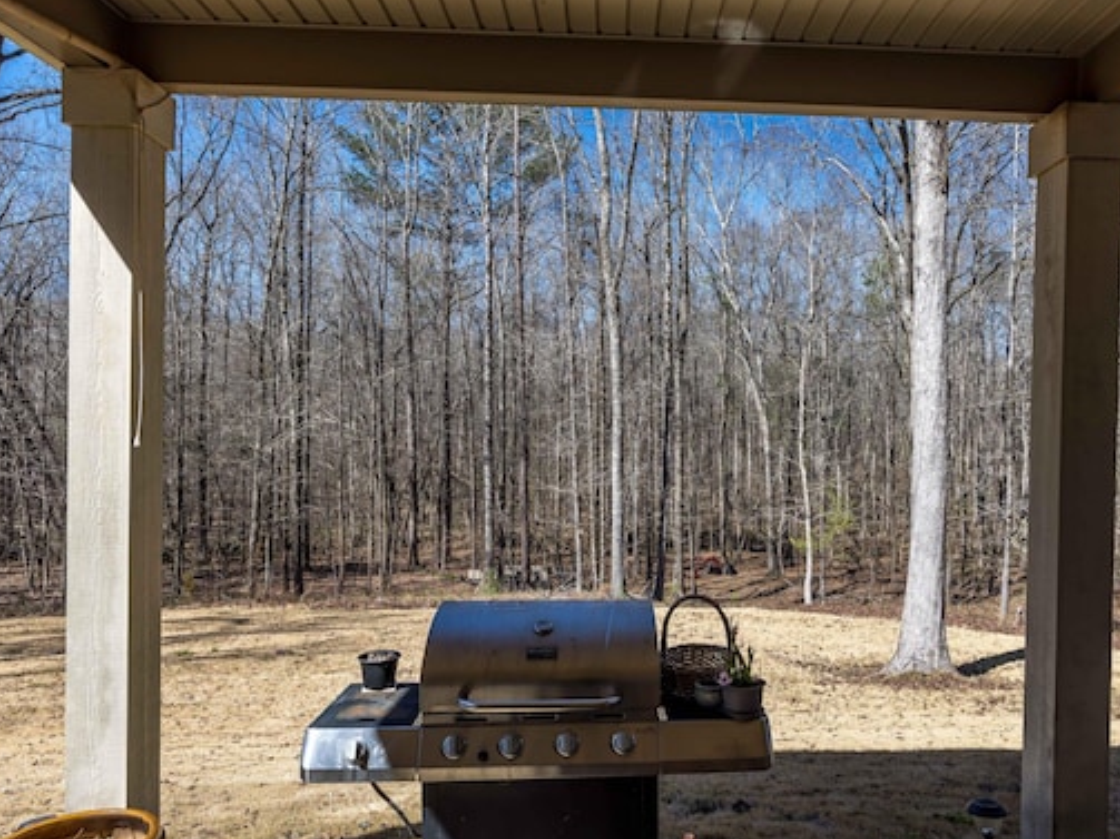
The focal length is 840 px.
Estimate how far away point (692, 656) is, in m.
2.408
